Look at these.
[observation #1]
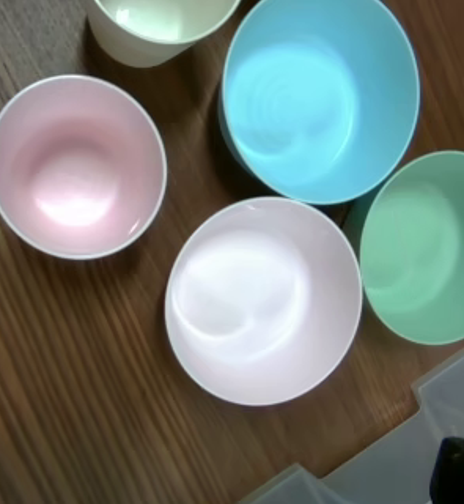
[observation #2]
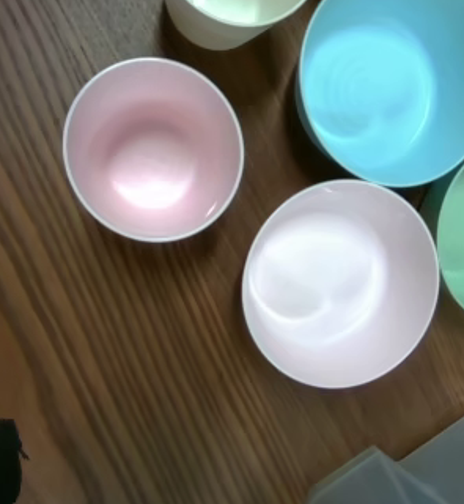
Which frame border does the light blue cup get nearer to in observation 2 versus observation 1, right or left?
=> Right
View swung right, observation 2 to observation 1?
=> Yes
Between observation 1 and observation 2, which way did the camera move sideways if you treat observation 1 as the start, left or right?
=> Left
